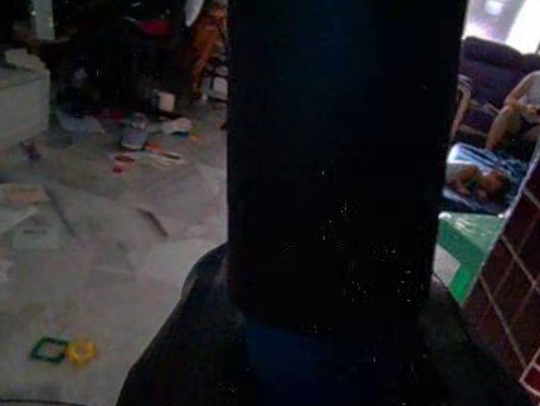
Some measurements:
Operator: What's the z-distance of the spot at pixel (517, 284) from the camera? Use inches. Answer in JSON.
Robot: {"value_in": 18.7}
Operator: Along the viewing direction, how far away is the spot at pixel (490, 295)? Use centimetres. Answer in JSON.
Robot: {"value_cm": 52.6}
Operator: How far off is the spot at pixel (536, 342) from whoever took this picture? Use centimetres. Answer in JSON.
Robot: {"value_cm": 41.3}
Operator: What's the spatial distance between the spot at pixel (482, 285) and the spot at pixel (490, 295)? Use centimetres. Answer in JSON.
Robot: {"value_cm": 2.5}
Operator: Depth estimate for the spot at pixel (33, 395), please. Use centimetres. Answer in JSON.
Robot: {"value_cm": 101.3}
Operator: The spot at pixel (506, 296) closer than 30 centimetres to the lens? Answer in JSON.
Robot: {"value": false}
